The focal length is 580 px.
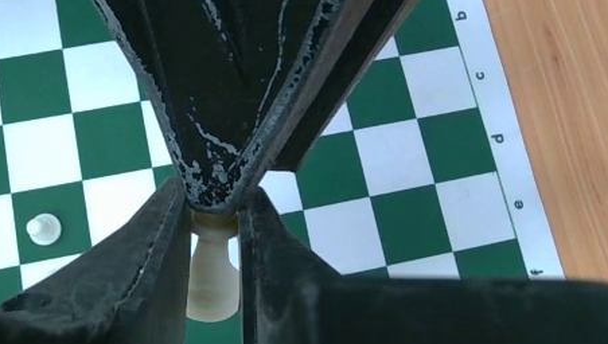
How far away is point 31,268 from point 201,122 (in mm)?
215

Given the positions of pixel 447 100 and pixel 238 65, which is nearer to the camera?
pixel 238 65

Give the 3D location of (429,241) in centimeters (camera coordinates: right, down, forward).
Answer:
(6.6, 3.6, 32.0)

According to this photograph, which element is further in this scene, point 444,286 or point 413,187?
point 413,187

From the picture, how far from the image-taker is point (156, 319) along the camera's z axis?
0.279ft

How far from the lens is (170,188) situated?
140 millimetres

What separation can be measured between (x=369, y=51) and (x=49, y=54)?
238 mm

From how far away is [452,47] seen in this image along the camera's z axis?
340 mm

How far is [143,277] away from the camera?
0.09 metres

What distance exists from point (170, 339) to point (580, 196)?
296mm

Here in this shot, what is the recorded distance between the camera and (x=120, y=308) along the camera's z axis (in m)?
0.07

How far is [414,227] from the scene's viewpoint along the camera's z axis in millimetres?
320

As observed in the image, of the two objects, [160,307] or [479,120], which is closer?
[160,307]

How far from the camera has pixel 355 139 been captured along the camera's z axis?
0.32 meters

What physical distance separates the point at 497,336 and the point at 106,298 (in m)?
0.06

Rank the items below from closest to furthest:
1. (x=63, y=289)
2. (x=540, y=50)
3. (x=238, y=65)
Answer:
(x=63, y=289) < (x=238, y=65) < (x=540, y=50)

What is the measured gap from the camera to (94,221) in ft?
0.95

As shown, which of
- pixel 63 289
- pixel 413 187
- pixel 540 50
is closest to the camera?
pixel 63 289

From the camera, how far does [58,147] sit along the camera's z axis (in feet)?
0.96

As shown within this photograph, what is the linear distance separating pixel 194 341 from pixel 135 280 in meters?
0.22

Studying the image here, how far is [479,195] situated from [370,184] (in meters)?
0.06

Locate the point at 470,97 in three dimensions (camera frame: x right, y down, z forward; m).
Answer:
(0.093, -0.043, 0.337)

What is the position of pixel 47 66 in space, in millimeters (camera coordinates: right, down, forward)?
(-140, -57, 298)
